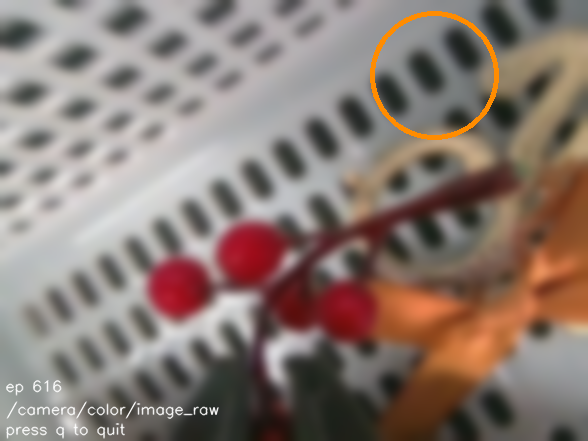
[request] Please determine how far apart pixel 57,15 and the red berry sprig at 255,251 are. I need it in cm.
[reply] 4.4
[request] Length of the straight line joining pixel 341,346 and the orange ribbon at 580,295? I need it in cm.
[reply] 5.7
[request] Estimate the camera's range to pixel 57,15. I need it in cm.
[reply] 8.1
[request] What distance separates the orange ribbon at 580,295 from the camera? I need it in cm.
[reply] 13.3
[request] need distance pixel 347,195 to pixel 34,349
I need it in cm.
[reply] 9.8
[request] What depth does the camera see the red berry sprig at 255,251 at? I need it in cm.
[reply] 9.3
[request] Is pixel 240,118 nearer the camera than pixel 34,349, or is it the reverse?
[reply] pixel 240,118
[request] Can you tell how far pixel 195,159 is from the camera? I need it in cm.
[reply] 15.3
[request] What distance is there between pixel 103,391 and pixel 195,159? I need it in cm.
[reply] 7.1
